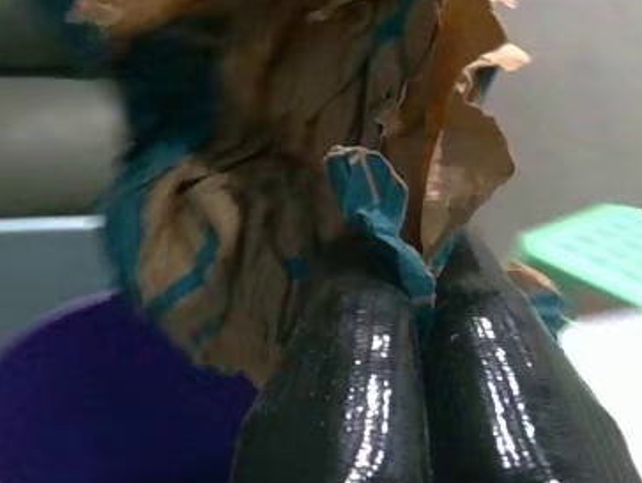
Which sits closer to the camera, point [414, 299] or point [335, 133], in this frame? point [414, 299]
Report the depth value at point [356, 114]. [cm] Say it as you would aloud. eleven centimetres
I need to know: is point [223, 20] over 20 centimetres from the camera? no
Point [234, 114] vs point [504, 446], which is nearer the lens? point [504, 446]
Work out how far point [421, 43] is from point [223, 20]. [cm] Say it as you would aloud. four centimetres
